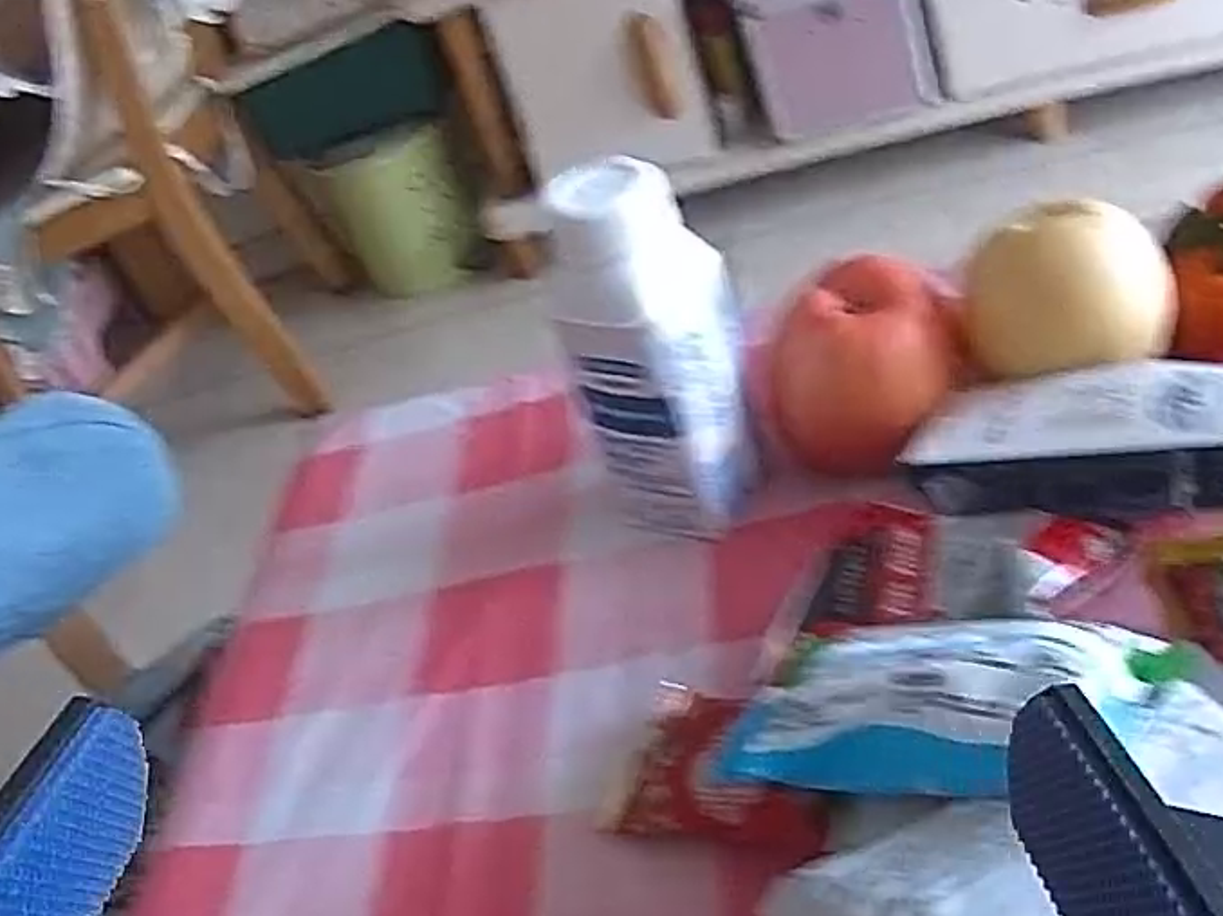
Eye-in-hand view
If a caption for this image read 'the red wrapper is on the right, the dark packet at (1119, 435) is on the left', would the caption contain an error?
yes

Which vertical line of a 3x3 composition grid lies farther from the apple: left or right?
left

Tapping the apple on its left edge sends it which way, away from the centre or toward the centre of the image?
away from the centre

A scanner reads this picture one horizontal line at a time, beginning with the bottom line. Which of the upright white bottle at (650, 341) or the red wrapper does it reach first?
the red wrapper

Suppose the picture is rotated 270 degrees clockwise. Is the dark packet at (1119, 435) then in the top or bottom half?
top

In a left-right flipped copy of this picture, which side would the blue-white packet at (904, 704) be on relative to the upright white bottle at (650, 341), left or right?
left

